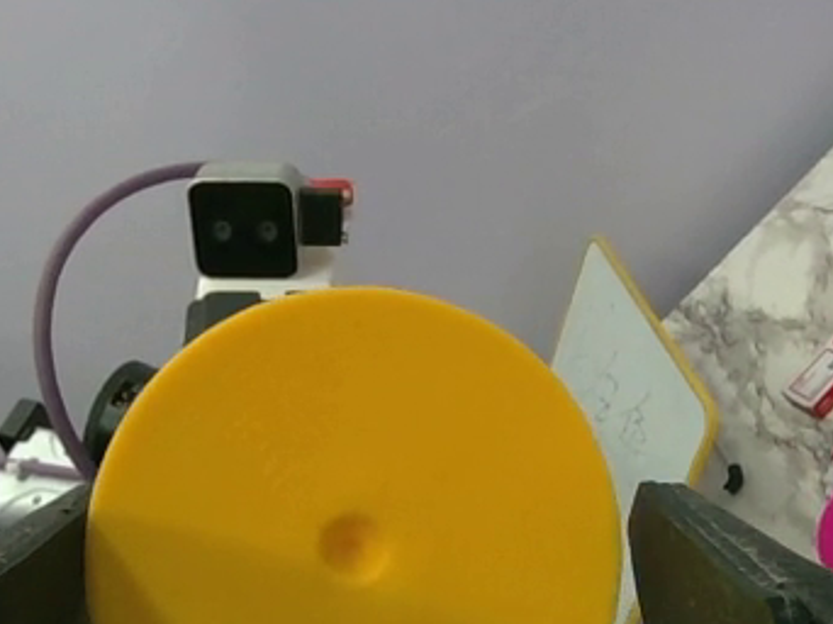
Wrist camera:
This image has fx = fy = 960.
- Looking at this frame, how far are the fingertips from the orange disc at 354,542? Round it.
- The gap is 0.02 meters.
